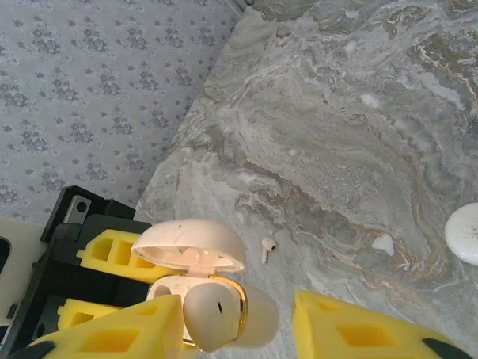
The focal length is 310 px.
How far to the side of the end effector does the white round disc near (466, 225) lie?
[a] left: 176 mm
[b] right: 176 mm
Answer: [b]
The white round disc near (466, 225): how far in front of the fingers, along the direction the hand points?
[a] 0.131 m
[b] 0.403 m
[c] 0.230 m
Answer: [a]
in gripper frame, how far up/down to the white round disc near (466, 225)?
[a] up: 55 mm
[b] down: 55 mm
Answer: [b]
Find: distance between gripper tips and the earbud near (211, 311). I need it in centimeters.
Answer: 0.8 cm.
